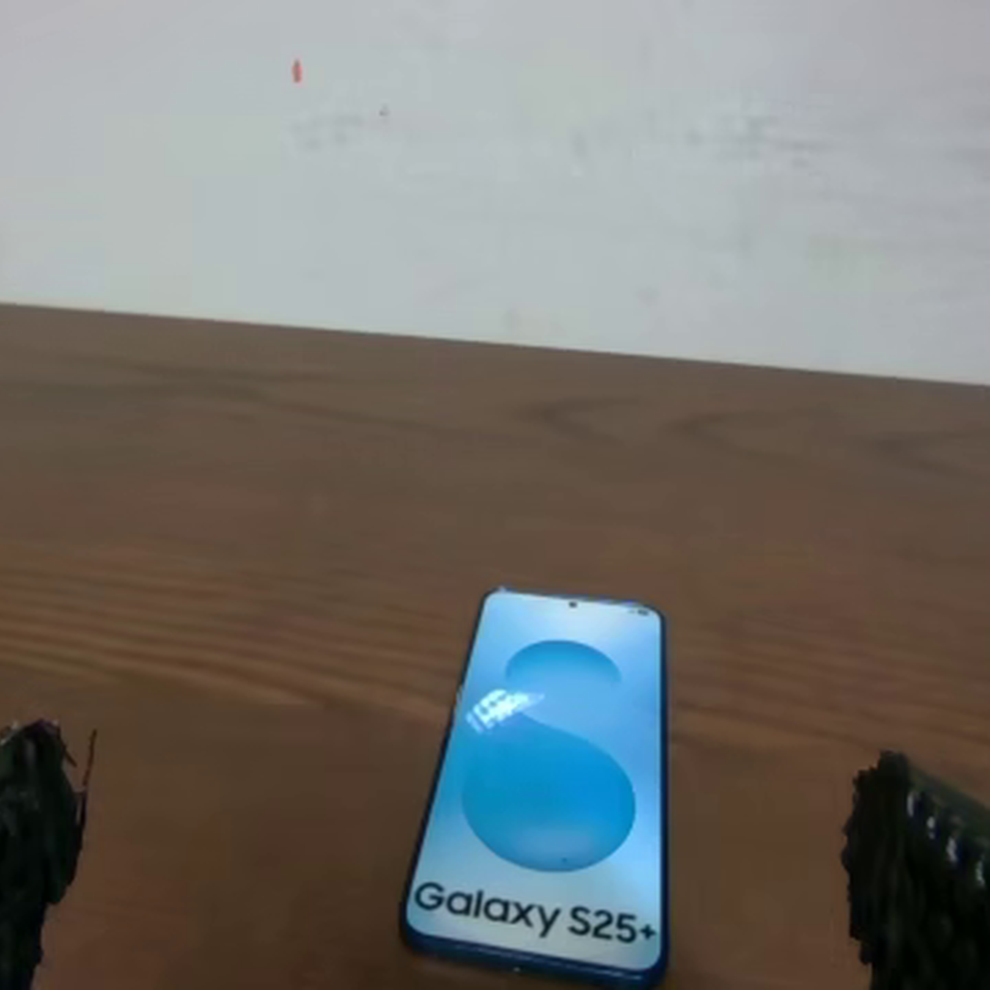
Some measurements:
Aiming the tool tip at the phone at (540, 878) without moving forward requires 23 millimeters right and 140 millimeters down.
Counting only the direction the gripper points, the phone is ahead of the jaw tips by 111 millimeters.
